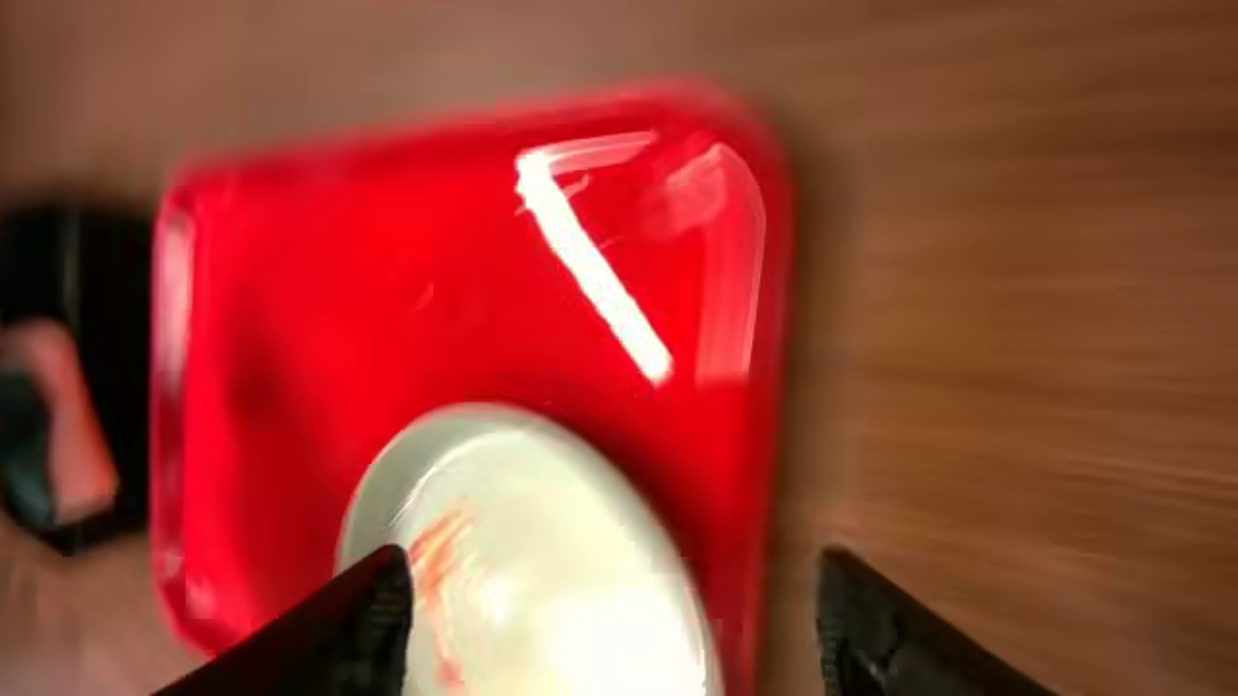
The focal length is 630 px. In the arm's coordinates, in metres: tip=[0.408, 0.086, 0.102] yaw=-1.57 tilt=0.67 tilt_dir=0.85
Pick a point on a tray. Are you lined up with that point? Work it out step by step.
Tray: at (349, 290)
Spot straight below the gripper: (805, 459)
Offset right in the image ≈ -0.224 m
Offset up in the image ≈ 0.061 m
Image right, in the arm's axes = (cos(yaw), sin(yaw)) = (cos(-1.57), sin(-1.57)) = (0.001, -1.000)
Image up, in the arm's axes = (-sin(yaw), cos(yaw)) = (1.000, 0.001)
Move = offset right × image right + offset up × image up = -0.224 × (0.001, -1.000) + 0.061 × (1.000, 0.001) = (0.061, 0.224) m
Goal = tip + move = (0.408, 0.086) + (0.061, 0.224) = (0.469, 0.310) m
Length of the move = √(0.061² + 0.224²) = 0.232 m
Lined up (within 0.02 m)? 0.232 ≥ 0.02, so no
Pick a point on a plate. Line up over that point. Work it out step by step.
Plate: at (523, 561)
Spot straight below the gripper: (805, 459)
Offset right in the image ≈ -0.111 m
Offset up in the image ≈ -0.052 m
Image right, in the arm's axes = (cos(yaw), sin(yaw)) = (cos(-1.57), sin(-1.57)) = (0.001, -1.000)
Image up, in the arm's axes = (-sin(yaw), cos(yaw)) = (1.000, 0.001)
Move = offset right × image right + offset up × image up = -0.111 × (0.001, -1.000) + (-0.052) × (1.000, 0.001) = (-0.052, 0.111) m
Goal = tip + move = (0.408, 0.086) + (-0.052, 0.111) = (0.356, 0.197) m
Length of the move = √((-0.052)² + 0.111²) = 0.123 m
Already lined up (within 0.02 m)? 0.123 ≥ 0.02, so no
